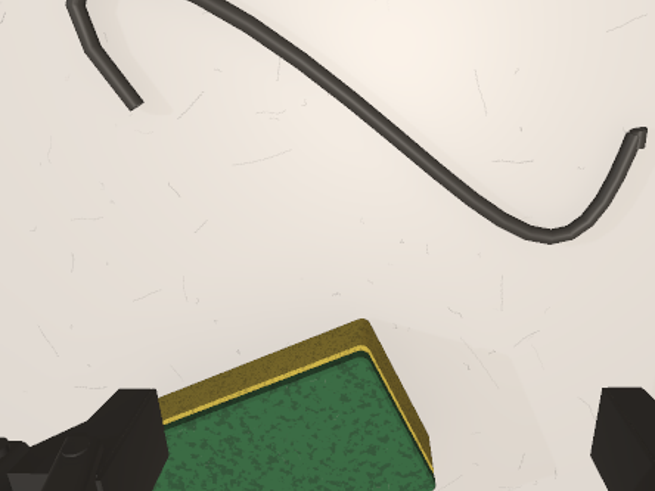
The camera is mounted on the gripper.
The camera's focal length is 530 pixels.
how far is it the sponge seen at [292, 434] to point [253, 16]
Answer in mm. Roughly 137 mm in a straight line.
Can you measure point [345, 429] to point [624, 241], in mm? It's about 118 mm.
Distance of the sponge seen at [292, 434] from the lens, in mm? About 188 mm.
